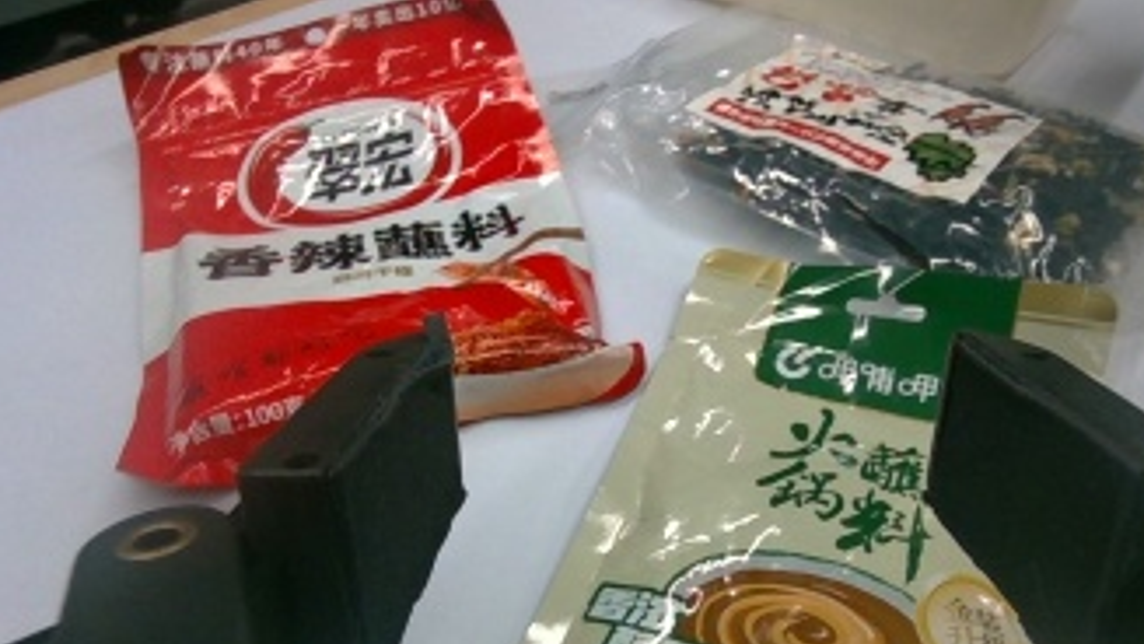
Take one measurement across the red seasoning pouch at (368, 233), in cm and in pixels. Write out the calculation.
Actual size ~ 15.5 cm
Edges: (146, 274), (569, 197)
Size in pixels = sqrt((569 - 146)**2 + (274 - 197)**2) = 430 px
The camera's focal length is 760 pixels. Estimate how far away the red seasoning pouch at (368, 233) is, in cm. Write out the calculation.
Depth = focal length * actual size / size in pixels = 760 * 15.5 / 430 = 27.4 cm
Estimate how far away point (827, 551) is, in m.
0.190
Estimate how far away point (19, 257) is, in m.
0.274
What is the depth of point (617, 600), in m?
0.187
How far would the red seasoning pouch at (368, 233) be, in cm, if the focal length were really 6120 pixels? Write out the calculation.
Depth = focal length * actual size / size in pixels = 6120 * 15.5 / 430 = 220.6 cm
